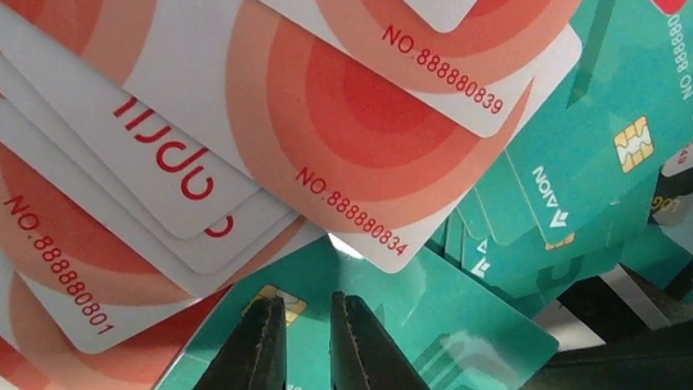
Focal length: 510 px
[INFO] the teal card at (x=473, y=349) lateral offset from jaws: 4 cm to the right
